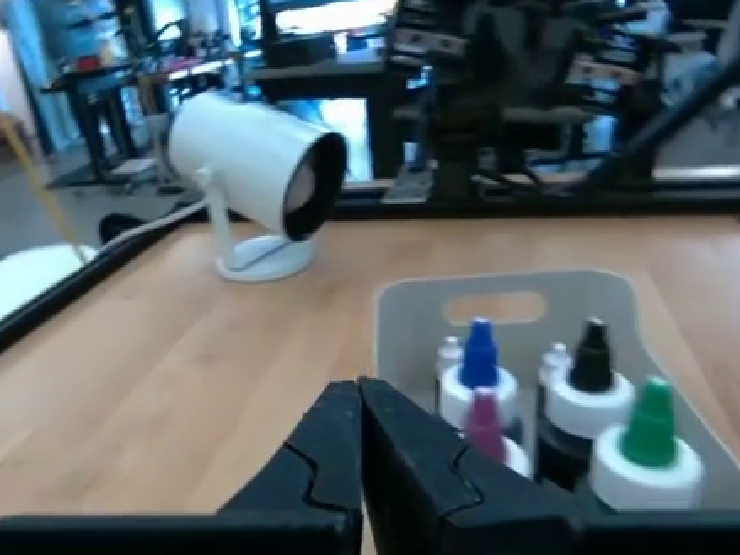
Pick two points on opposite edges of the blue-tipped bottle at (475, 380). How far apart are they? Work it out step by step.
True span ≈ 2.8 cm
Opposite edges: (440, 380), (514, 380)
Apparent span = 514 − 440 = 74 px
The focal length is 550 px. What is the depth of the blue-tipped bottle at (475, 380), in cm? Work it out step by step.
Distance = focal length × true span ÷ apparent span = 550 × 2.8 ÷ 74 = 20.8 cm
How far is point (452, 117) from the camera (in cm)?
61.9
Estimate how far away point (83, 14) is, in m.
4.101
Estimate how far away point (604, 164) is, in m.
0.613
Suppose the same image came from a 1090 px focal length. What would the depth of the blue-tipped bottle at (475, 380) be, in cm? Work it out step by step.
Distance = focal length × true span ÷ apparent span = 1090 × 2.8 ÷ 74 = 41.2 cm
